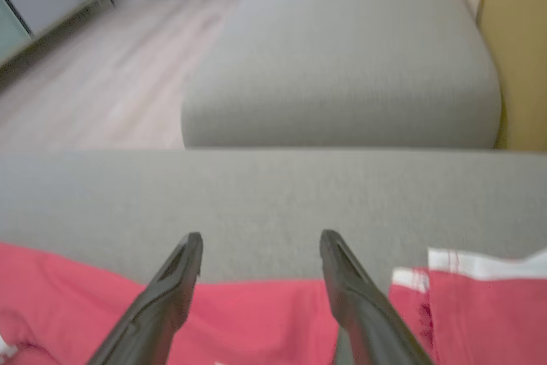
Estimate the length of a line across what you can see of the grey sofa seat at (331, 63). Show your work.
Real size ≈ 51.4 cm
Endpoints: (202, 63), (492, 63)
Apparent size = 492 - 202 = 290 px
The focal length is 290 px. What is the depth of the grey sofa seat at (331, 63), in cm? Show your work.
Distance from the camera = focal length · real size / apparent size = 290 · 51.4 / 290 = 51.4 cm
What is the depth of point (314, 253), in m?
0.25
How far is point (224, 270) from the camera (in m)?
0.26
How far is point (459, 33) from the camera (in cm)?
49.1
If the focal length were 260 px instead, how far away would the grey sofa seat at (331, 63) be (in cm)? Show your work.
Distance from the camera = focal length · real size / apparent size = 260 · 51.4 / 290 = 46.1 cm
